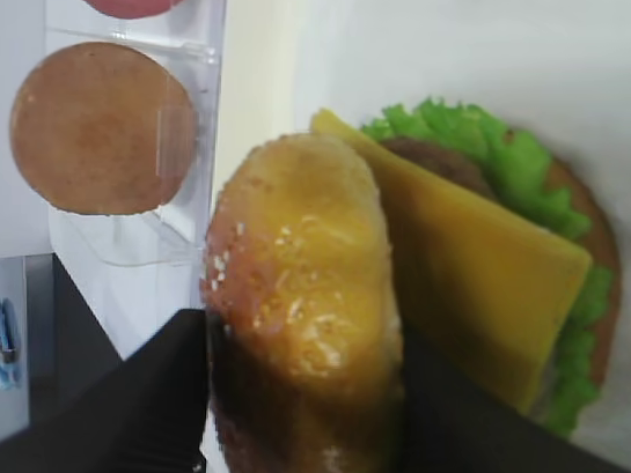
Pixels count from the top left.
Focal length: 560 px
**Could you check if the cheese at (481, 275) is closer to the camera than 20 cm? Write 1 for yes and 0 for no.**
1

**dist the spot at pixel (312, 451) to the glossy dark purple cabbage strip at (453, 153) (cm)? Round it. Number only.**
not visible

